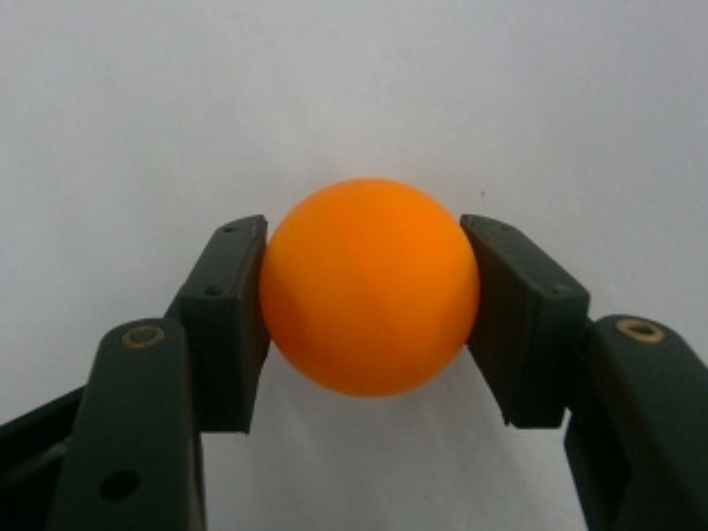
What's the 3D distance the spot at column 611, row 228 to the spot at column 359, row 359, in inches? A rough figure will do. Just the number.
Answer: 3
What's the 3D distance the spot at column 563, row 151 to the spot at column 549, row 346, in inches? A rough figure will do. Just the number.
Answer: 3
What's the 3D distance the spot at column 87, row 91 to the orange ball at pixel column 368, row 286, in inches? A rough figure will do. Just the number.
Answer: 4
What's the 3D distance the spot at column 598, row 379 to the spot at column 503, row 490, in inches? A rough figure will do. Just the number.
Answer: 3
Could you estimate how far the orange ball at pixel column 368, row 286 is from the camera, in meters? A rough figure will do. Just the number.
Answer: 0.09
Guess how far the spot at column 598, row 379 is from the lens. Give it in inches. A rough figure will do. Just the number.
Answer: 3
